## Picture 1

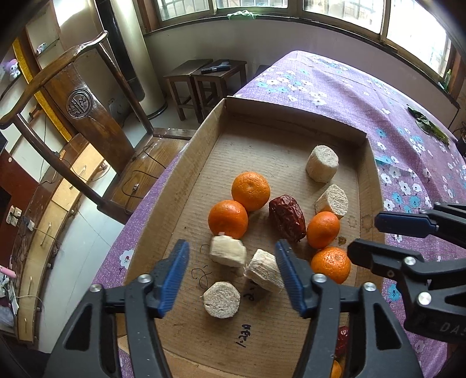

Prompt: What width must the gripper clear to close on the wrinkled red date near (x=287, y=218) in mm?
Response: 29 millimeters.

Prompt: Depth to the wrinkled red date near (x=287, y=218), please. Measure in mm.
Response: 145 millimeters.

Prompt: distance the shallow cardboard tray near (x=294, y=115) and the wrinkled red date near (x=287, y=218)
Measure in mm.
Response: 142 millimeters.

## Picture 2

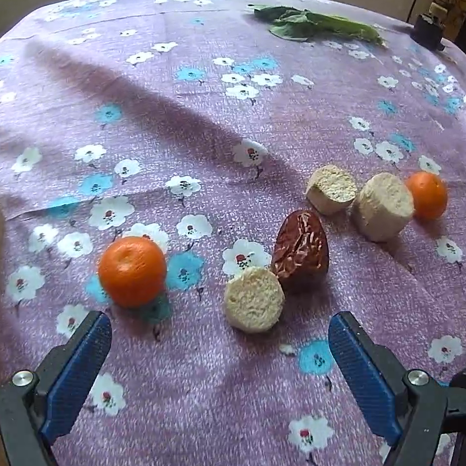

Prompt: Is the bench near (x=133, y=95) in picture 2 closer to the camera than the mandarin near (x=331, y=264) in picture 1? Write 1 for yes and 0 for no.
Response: 0

